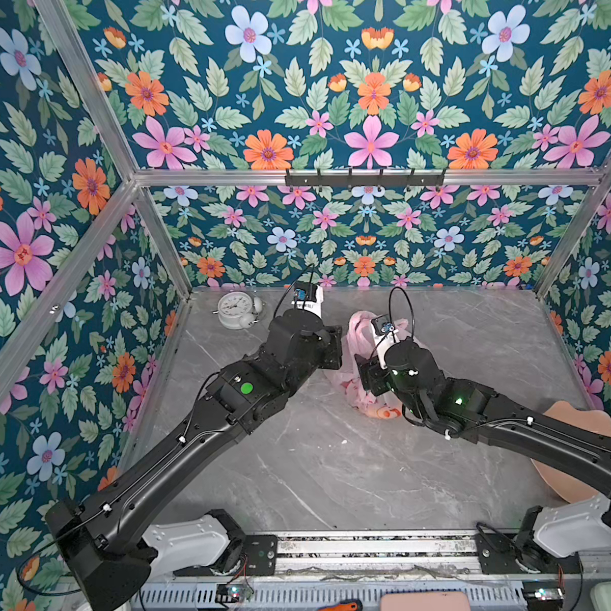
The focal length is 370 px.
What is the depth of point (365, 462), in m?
0.881
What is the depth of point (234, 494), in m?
0.837
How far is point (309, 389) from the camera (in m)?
1.004
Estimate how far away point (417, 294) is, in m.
1.233
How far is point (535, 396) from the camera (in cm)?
99.3
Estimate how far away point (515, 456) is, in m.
0.889
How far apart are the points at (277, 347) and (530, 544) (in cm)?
56.6
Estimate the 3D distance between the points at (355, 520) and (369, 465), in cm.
12.2
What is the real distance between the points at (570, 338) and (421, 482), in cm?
66.1
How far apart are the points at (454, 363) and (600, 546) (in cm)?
56.8
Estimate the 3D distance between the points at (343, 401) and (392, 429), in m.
0.143
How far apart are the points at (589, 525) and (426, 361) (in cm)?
32.2
